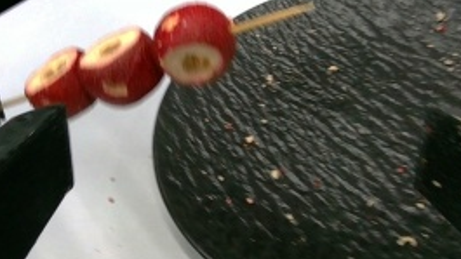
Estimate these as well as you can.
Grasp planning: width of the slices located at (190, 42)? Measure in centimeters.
The slices located at (190, 42): about 2.9 cm.
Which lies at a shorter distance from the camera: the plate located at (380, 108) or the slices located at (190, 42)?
The slices is in front.
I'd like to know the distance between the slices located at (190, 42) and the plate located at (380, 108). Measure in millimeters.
I get 121 mm.
